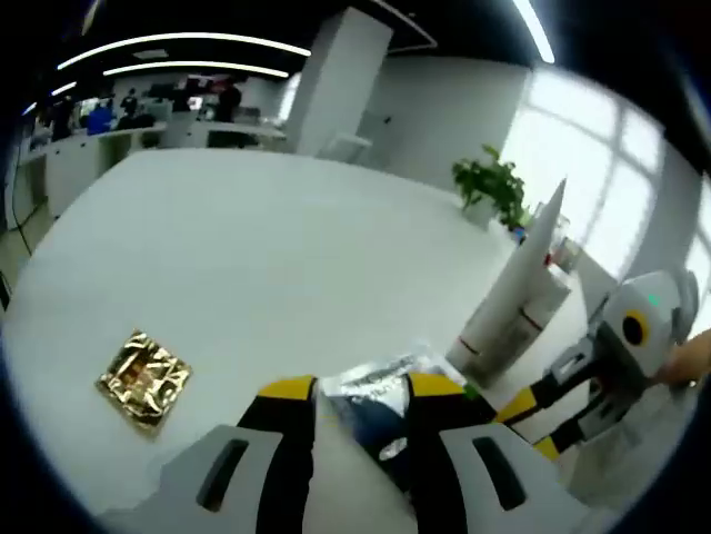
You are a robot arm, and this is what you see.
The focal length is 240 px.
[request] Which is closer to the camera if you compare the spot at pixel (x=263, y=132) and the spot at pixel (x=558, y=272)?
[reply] spot at pixel (x=558, y=272)
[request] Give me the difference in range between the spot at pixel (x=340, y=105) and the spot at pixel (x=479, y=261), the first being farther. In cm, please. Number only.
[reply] 186.0
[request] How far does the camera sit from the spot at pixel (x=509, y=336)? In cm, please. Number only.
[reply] 16.3
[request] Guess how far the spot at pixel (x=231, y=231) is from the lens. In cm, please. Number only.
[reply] 27.4
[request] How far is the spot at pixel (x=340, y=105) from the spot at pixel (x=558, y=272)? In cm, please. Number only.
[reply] 295.2
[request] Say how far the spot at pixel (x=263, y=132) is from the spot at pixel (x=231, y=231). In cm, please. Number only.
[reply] 225.0
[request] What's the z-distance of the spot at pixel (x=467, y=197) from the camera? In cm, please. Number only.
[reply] 90.6
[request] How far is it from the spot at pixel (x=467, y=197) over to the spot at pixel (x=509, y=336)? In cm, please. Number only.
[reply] 88.6
